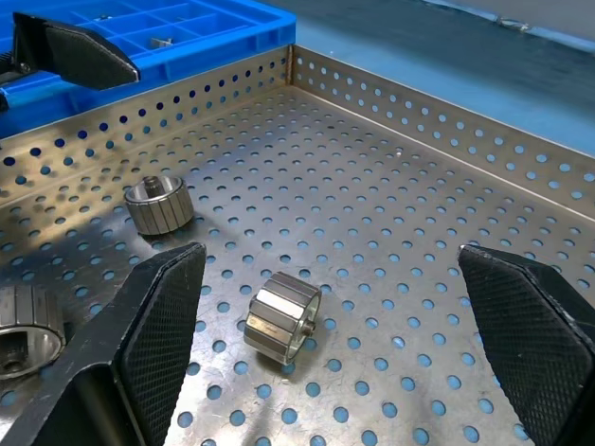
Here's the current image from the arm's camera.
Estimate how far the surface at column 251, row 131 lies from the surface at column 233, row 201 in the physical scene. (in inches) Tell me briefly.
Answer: About 3.5 in apart.
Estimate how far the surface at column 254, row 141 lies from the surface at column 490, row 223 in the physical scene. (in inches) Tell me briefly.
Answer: About 7.3 in apart.
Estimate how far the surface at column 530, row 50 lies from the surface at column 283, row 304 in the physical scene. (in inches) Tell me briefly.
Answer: About 19.6 in apart.
